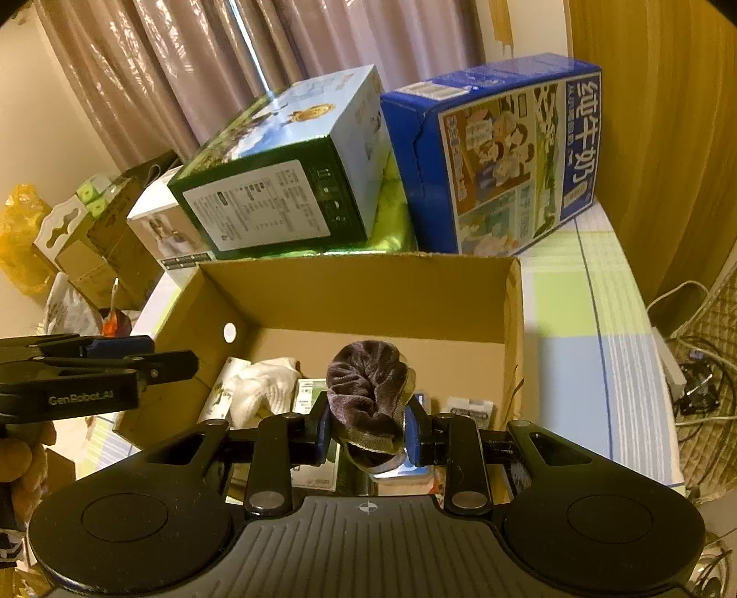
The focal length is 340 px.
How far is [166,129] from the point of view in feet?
3.935

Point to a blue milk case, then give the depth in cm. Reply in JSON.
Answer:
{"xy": [498, 152], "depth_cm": 29.3}

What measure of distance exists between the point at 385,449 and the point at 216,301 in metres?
0.338

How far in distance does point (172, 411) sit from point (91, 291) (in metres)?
1.068

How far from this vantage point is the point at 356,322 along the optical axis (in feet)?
1.246

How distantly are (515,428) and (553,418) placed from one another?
0.257 m

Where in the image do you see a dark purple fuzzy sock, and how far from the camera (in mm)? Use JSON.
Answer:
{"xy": [369, 396], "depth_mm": 128}

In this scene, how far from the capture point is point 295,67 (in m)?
1.017

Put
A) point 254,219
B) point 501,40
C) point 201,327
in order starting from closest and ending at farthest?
point 254,219 → point 201,327 → point 501,40

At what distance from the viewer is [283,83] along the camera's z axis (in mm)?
1063

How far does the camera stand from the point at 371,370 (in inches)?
5.41

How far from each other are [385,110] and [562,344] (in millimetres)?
305

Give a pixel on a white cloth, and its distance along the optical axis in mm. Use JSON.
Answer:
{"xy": [263, 387], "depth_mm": 316}

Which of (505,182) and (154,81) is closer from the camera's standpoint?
(505,182)

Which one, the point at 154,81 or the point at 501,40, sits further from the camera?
the point at 154,81

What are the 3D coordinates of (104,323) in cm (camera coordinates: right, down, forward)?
(-94.1, 1.7, 96.9)

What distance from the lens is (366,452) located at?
0.396 feet

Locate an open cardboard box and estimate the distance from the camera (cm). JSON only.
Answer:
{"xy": [369, 295], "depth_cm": 33.3}

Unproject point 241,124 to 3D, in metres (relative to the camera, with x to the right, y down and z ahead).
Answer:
(-0.158, -0.242, 0.361)

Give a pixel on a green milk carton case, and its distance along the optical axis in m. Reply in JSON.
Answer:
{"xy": [286, 184], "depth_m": 0.301}

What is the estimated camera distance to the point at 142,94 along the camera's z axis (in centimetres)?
106.1

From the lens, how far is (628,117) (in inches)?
13.34
